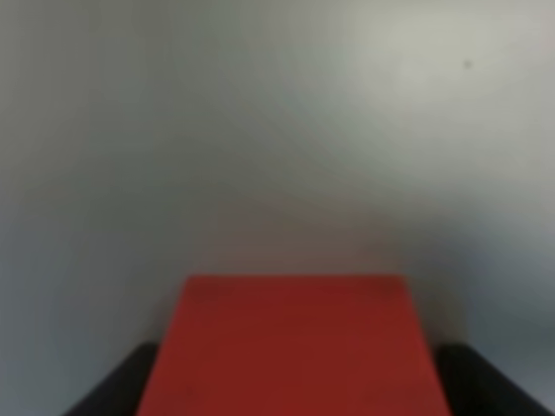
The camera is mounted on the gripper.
* **sensor-to-surface at (x=348, y=362) distance:** 95mm
* **real distance the surface at (x=207, y=216) to the surface at (x=507, y=228):** 55mm
* **the surface at (x=167, y=190) observed depth:** 109mm
* **the surface at (x=409, y=344) depth from viewpoint:** 100mm
* **line length the surface at (x=522, y=154) to the surface at (x=348, y=362):** 47mm
